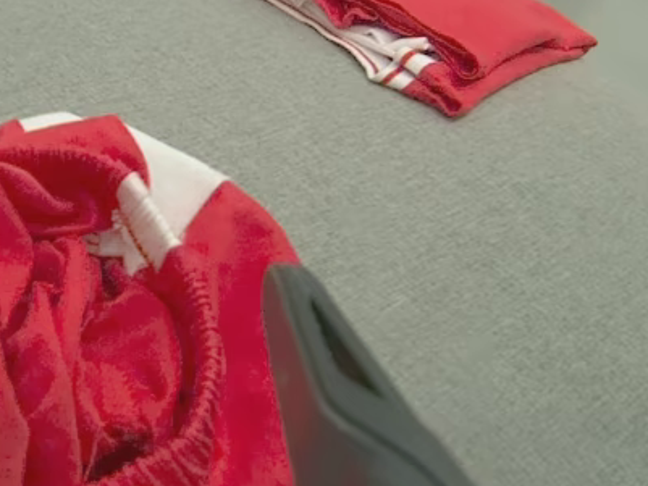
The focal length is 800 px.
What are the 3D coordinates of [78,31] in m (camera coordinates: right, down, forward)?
(-0.123, -0.111, 0.391)

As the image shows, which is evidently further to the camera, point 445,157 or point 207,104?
point 445,157

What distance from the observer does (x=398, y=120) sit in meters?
0.424

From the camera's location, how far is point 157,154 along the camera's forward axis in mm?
203

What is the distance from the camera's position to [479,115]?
18.18 inches

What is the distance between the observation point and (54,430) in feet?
0.477

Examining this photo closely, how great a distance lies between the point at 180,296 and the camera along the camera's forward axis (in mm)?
178

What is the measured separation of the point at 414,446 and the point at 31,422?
0.290 ft

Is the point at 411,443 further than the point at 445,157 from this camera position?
No

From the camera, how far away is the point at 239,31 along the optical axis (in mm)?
450

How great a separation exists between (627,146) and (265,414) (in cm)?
37.6

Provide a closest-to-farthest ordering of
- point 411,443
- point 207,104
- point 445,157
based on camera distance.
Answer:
point 411,443 < point 207,104 < point 445,157

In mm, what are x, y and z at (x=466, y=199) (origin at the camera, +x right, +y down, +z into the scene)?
(61, -20, 389)

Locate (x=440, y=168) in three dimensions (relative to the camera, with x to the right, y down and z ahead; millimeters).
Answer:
(52, -36, 403)

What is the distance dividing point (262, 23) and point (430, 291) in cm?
21.2

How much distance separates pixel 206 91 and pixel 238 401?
0.755ft

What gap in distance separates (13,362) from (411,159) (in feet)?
0.923

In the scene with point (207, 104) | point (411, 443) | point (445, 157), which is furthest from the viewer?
point (445, 157)

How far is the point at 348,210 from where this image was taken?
13.66 inches

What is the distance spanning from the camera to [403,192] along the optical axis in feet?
1.224

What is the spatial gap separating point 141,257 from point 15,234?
0.037m

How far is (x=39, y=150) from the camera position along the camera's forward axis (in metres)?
0.170
